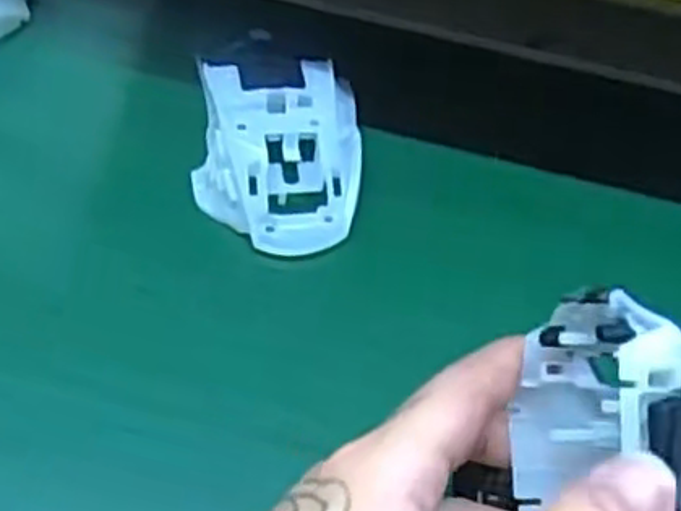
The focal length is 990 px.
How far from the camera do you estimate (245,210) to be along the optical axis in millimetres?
375

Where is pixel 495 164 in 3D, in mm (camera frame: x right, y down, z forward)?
(65, -38, 420)

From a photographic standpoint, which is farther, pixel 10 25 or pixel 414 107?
pixel 414 107

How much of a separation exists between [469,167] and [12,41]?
0.211m

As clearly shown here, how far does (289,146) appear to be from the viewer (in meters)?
0.382

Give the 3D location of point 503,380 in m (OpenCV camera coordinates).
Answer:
(0.043, 0.033, 0.266)

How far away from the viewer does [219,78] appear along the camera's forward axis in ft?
1.270

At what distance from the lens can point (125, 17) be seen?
0.462 metres

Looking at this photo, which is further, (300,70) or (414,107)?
(414,107)

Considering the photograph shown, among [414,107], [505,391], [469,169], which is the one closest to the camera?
[505,391]

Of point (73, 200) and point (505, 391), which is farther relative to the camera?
point (73, 200)

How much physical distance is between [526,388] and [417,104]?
0.917 feet

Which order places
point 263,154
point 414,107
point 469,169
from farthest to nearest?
1. point 414,107
2. point 469,169
3. point 263,154

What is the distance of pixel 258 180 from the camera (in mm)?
374

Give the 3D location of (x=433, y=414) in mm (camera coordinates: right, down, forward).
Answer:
(23, 39, 247)

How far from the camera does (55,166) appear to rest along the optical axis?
417 millimetres

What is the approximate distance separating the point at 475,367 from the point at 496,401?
11mm

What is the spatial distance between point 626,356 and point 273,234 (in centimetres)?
17.6

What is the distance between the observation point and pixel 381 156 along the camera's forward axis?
0.412 metres

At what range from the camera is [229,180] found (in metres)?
0.376

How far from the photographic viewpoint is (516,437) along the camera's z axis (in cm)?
28.3

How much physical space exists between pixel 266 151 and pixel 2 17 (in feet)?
0.502
